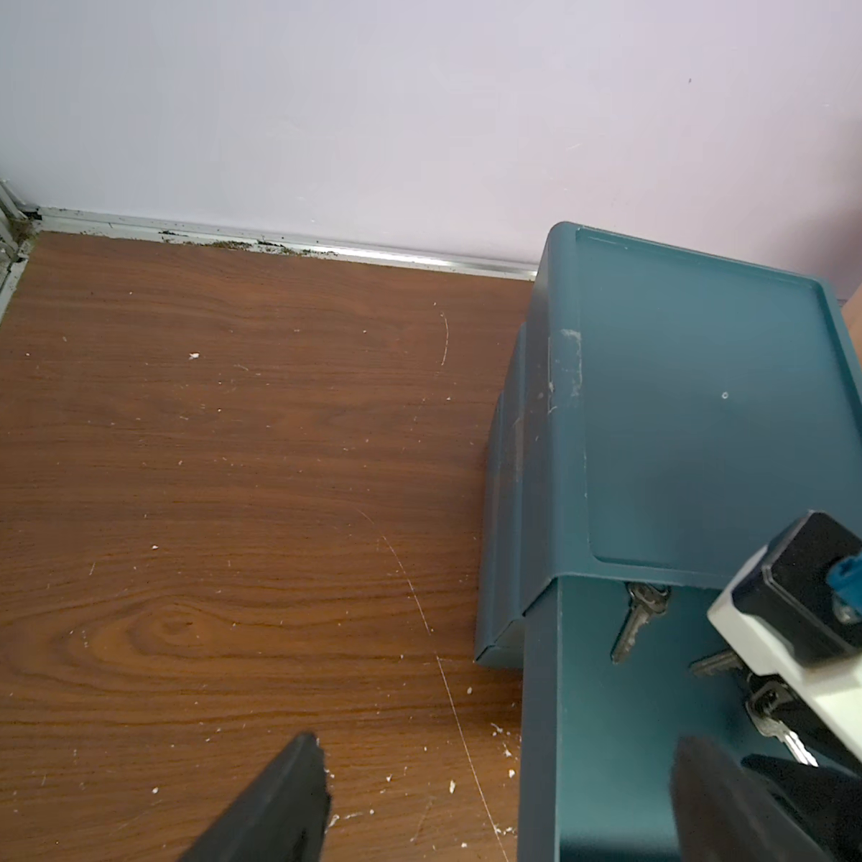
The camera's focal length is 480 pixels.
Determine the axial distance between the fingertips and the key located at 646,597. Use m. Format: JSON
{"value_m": 0.104}

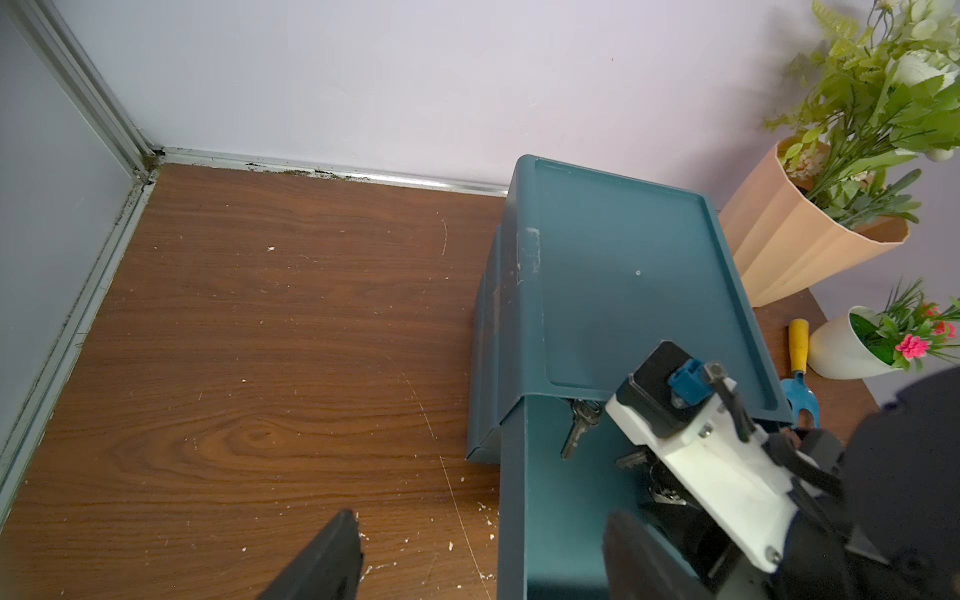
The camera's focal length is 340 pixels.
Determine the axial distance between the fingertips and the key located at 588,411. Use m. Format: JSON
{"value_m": 0.110}

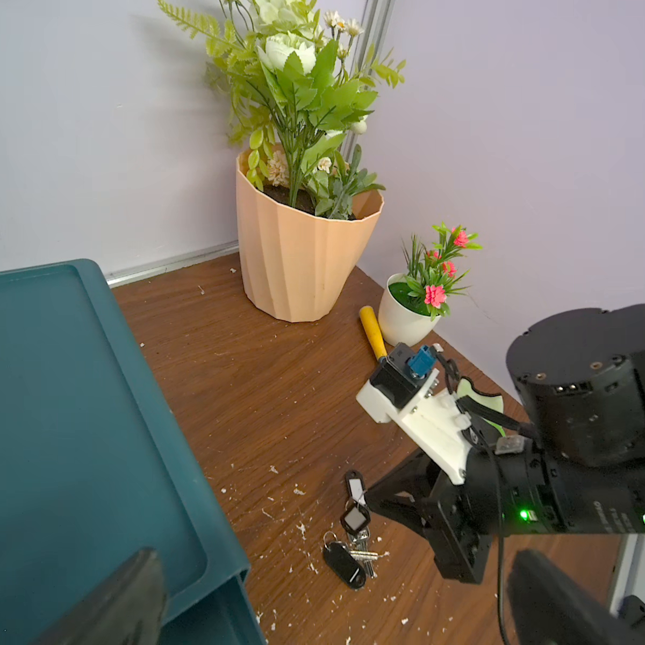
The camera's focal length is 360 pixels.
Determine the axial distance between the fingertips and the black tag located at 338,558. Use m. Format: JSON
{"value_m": 0.175}

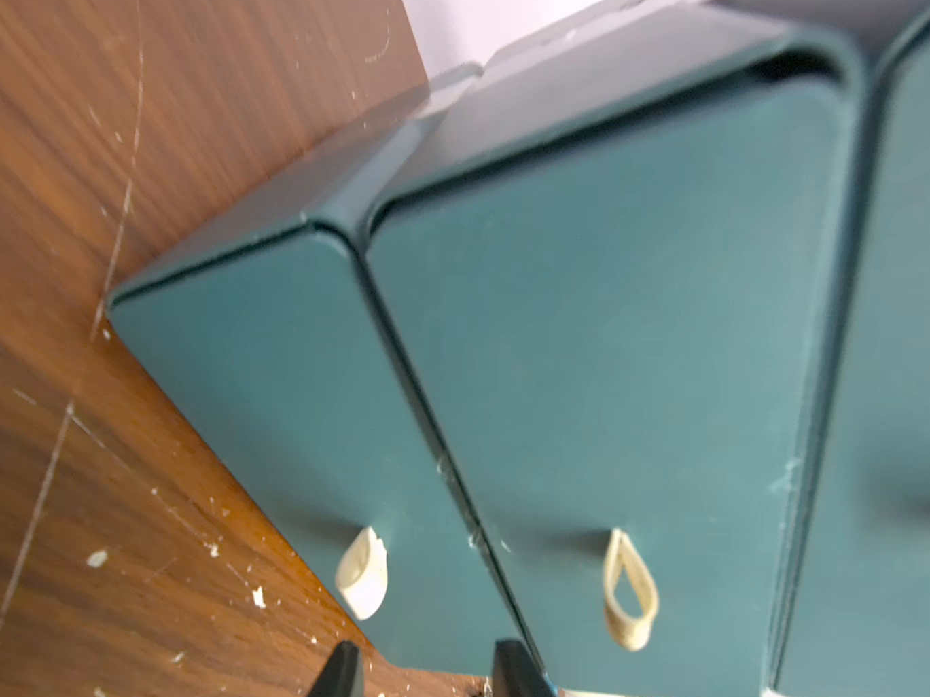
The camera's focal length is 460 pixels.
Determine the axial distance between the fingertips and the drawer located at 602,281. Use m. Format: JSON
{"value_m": 0.014}

